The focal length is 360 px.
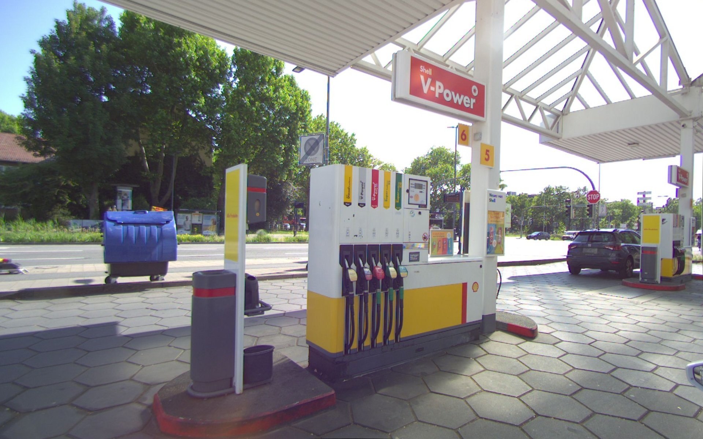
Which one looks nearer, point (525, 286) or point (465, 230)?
point (465, 230)

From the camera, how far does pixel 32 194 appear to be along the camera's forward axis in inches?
1349

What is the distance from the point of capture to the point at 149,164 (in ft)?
137

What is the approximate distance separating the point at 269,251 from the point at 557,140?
14481mm

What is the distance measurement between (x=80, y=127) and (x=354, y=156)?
40.7 m

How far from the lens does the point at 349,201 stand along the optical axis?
3365mm

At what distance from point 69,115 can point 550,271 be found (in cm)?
3561

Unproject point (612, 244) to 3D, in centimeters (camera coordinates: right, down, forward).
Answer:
(805, 66, 1123)

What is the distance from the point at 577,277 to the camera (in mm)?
10557

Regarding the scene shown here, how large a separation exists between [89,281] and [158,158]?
34.1 meters

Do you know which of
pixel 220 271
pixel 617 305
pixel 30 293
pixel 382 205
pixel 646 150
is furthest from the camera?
pixel 646 150

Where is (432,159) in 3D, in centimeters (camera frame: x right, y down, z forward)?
(1715, -1315, 7904)

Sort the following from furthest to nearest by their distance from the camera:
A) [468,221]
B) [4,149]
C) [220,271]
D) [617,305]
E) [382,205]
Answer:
[4,149] > [220,271] > [617,305] > [468,221] > [382,205]

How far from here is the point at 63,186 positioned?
3485 centimetres

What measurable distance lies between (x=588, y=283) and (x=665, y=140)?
389 inches

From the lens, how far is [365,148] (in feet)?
212

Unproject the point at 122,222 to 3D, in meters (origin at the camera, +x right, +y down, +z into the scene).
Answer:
(-4.60, 0.01, 7.15)

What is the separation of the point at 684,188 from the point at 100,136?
4074 centimetres

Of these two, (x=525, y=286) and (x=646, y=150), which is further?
(x=646, y=150)

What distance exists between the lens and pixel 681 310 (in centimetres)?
647

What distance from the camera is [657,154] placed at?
17.1 meters

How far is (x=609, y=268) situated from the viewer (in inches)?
522

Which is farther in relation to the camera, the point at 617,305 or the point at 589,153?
the point at 589,153
